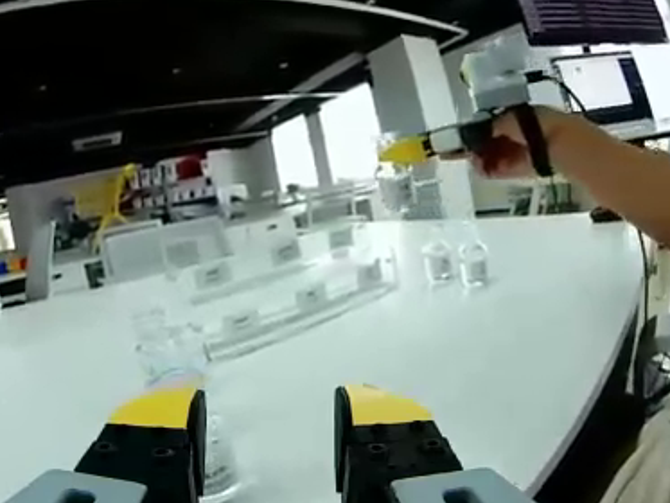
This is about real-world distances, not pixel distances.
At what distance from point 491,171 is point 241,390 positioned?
1.171 ft

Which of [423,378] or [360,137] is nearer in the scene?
[423,378]

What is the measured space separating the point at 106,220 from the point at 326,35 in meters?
3.357

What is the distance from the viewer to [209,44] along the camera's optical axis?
357.2 centimetres

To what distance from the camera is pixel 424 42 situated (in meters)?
4.384

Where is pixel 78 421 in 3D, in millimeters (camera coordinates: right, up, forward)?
(-251, -188, 299)

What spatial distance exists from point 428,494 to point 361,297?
52.2 cm

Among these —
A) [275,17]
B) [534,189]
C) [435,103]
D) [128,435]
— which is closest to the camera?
[128,435]

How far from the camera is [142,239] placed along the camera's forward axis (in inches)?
46.56

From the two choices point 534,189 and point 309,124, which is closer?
point 534,189

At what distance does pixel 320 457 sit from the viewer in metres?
0.251

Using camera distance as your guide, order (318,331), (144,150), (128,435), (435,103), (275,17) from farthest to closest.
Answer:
1. (144,150)
2. (435,103)
3. (275,17)
4. (318,331)
5. (128,435)

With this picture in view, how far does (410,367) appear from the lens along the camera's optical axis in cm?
36.3

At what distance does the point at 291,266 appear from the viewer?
546mm

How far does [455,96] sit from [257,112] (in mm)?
3078

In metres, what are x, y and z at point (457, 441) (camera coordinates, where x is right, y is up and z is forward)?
(0.092, -0.136, 0.240)

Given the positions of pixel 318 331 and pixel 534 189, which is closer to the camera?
pixel 318 331

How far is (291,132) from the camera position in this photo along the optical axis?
5591mm

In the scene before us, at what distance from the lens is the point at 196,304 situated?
1.557 ft

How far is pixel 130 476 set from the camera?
64mm

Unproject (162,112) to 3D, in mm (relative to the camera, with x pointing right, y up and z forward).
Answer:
(-2438, 1978, 4770)

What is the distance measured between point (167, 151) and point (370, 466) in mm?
6162

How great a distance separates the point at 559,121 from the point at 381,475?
384mm
